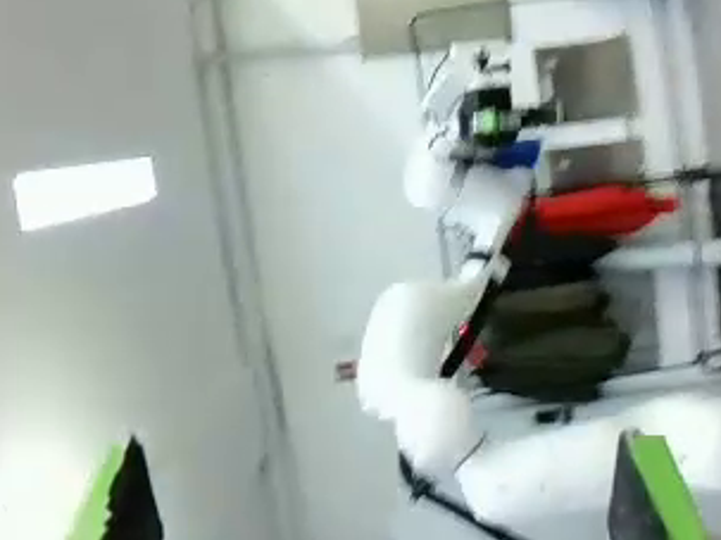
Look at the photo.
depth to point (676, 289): 4.27 meters
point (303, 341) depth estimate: 4.62 meters
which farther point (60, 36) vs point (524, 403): point (524, 403)
